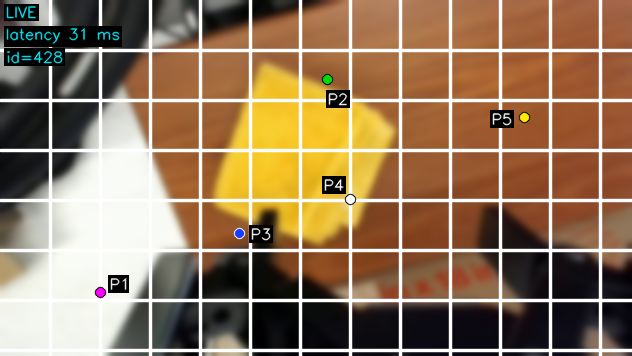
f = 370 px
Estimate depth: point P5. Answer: Point P5 sits about 17.3 inches away.
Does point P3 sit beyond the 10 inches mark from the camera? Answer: Yep.
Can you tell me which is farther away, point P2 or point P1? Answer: Probably point P1.
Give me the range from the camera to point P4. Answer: Point P4 sits about 17.1 inches away.
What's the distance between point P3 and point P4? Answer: Roughly 5.9 inches in a straight line.
